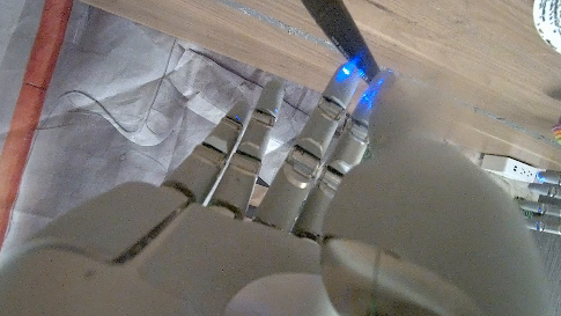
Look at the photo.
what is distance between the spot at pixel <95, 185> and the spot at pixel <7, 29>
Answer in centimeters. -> 29.1 centimeters.
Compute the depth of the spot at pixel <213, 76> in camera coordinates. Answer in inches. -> 22.7 inches.
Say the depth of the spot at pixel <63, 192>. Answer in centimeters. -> 52.1 centimeters.
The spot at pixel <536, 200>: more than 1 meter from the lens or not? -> No.
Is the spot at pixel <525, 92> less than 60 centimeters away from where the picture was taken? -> Yes.
